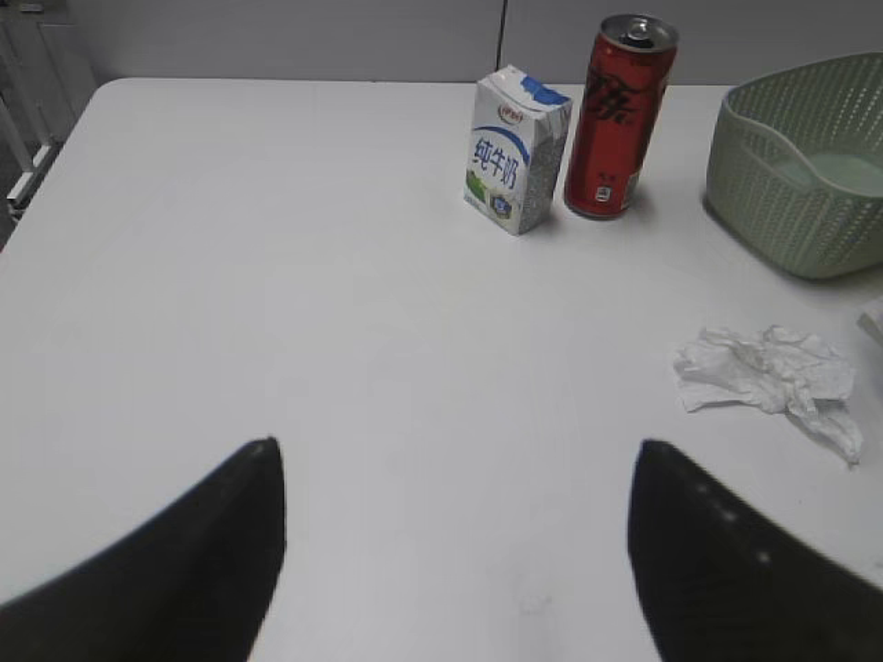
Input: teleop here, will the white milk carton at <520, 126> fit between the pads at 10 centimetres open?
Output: Yes
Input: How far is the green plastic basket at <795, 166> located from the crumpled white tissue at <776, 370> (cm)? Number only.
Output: 13.5
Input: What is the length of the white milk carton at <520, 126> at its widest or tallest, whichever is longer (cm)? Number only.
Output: 11.0
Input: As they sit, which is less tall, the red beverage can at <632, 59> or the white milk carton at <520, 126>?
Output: white milk carton
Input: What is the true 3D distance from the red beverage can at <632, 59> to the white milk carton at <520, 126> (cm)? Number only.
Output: 7.9
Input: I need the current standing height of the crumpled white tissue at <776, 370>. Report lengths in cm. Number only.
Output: 1.7
